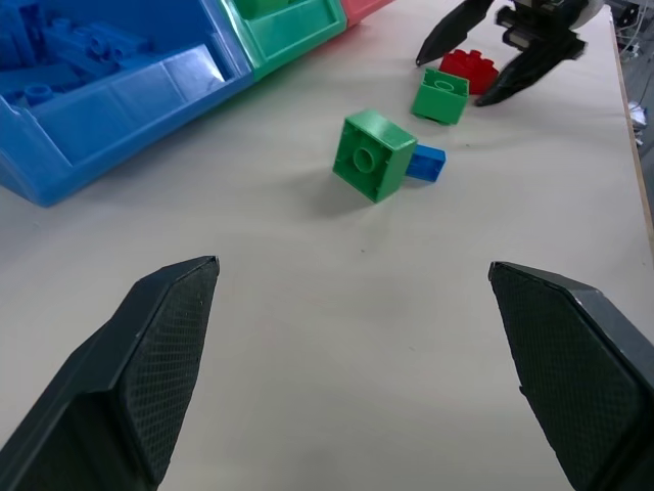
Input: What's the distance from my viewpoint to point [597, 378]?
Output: Approximately 0.064 m.
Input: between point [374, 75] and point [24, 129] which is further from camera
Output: That's point [374, 75].
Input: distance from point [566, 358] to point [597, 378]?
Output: I get 0.007 m.
